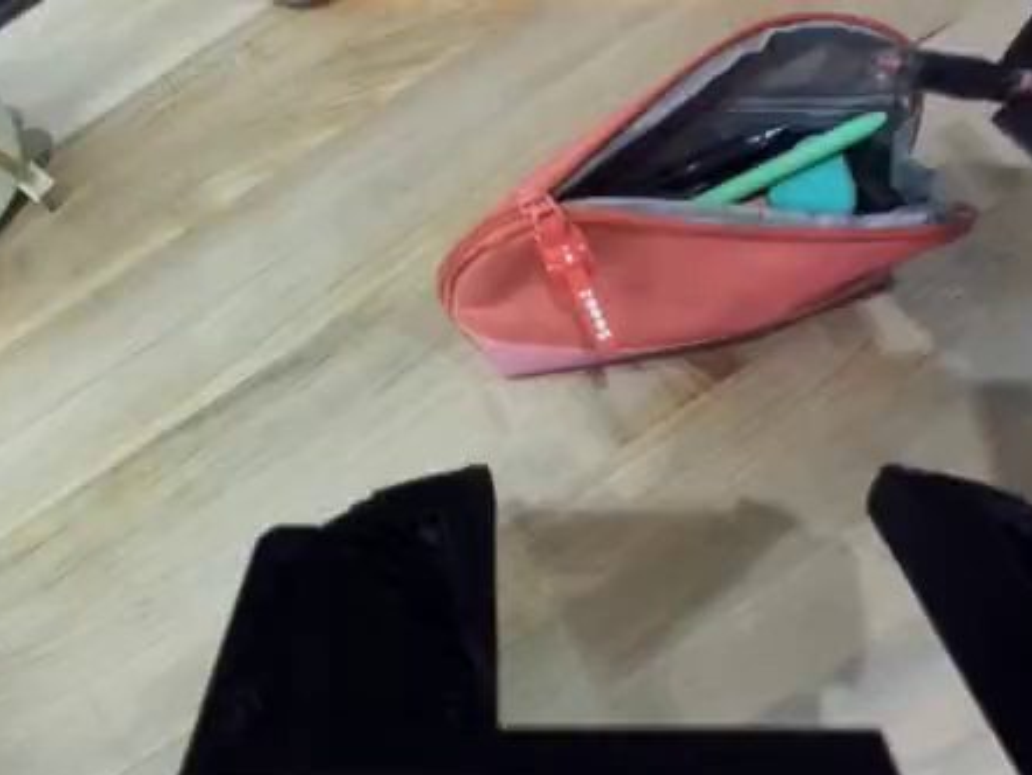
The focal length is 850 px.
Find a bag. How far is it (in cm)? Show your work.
Location: (608, 271)
Endpoints: (465, 331), (920, 104)
Apparent size = √((920 - 465)² + (331 - 104)²) = 508 px
Real size ≈ 22.8 cm
Depth = focal length · real size / apparent size = 850 · 22.8 / 508 = 38.1 cm
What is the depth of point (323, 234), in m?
0.46
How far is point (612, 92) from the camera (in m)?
0.45
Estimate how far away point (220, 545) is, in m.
0.43
